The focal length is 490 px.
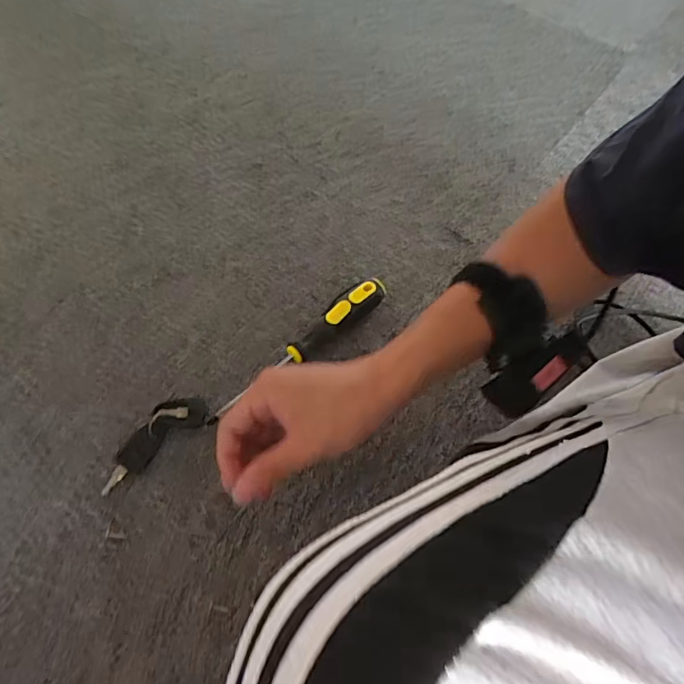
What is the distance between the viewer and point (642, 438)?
0.26 metres

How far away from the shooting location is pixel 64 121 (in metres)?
0.56

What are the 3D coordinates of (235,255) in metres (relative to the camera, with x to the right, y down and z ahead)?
(-0.111, -0.089, 0.492)

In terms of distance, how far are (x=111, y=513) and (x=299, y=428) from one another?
0.591ft

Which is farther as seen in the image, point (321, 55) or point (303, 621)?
point (321, 55)

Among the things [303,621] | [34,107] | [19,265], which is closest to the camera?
[303,621]

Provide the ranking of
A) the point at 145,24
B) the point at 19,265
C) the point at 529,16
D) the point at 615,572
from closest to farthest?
the point at 615,572 < the point at 19,265 < the point at 145,24 < the point at 529,16

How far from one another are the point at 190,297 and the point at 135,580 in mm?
249

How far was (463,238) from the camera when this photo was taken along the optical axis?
540mm

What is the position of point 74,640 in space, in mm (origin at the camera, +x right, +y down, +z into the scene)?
(-182, 202, 312)

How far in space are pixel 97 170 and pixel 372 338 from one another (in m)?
0.36

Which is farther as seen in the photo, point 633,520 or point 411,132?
point 411,132

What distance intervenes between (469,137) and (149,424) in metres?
0.51

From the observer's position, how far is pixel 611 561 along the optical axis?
18.1cm

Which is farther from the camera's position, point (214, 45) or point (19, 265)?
point (214, 45)

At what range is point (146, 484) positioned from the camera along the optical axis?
0.37 m

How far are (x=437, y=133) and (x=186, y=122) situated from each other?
31.2 centimetres

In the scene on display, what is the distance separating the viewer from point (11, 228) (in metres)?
0.48

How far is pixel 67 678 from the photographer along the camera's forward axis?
0.30 metres

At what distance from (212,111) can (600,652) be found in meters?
0.64

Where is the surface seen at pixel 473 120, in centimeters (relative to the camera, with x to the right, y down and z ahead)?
(16.5, -28.4, 64.2)

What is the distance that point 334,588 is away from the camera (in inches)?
6.30

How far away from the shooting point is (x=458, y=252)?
527 millimetres
